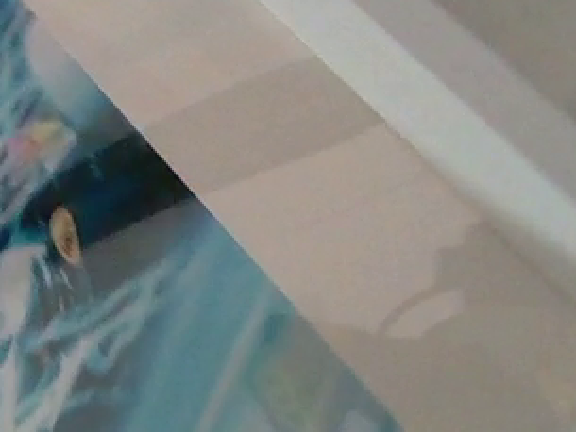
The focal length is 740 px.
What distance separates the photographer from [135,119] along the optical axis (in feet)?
0.651

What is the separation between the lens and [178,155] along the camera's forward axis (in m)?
0.194

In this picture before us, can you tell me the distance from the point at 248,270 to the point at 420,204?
1.77 inches

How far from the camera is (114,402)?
0.643 ft

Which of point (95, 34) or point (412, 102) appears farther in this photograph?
point (95, 34)

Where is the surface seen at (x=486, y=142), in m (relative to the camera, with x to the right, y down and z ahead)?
(0.044, -0.017, 0.173)

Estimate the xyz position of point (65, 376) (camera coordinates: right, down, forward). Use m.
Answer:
(-0.062, 0.045, 0.200)

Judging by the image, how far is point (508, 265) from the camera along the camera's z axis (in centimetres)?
17.1

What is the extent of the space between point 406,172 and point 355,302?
0.033 m

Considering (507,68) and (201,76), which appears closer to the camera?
(507,68)

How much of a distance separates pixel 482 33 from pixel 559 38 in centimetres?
1.6

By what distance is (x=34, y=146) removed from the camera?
20.6 centimetres

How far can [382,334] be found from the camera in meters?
0.178

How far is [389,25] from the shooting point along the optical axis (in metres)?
0.181

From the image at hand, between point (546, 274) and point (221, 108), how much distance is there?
8.6 cm

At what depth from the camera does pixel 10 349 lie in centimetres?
20.5

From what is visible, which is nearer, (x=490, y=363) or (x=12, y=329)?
(x=490, y=363)

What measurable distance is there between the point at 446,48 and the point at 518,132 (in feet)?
0.084

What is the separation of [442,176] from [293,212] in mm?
36

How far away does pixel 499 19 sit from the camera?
174 millimetres

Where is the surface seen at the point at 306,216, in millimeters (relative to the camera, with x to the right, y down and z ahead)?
(4, 0, 184)
